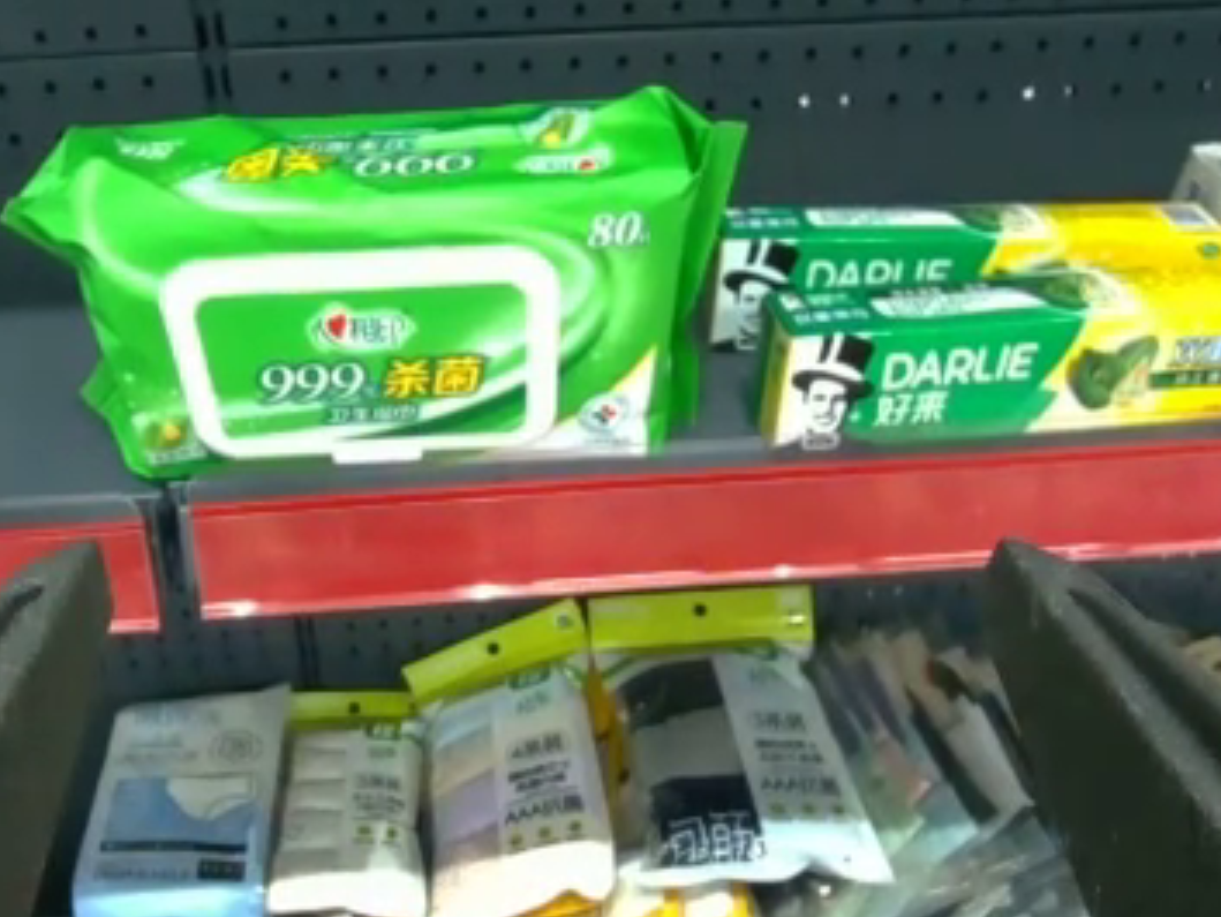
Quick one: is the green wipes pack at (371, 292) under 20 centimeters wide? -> Yep.
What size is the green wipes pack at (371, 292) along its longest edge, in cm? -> Around 18.4 centimeters.
